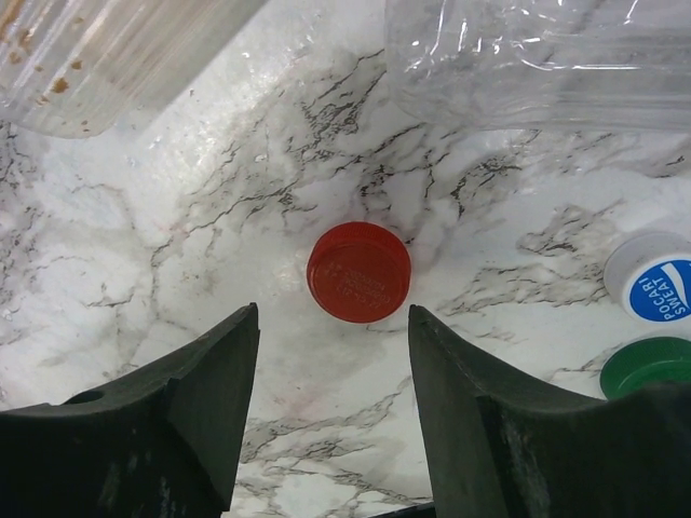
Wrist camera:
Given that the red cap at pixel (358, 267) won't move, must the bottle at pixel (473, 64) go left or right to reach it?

left

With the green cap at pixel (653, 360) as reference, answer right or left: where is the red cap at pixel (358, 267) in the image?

left

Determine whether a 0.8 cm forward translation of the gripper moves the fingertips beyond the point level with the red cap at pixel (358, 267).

no

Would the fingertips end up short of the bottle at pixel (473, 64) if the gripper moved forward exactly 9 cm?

no

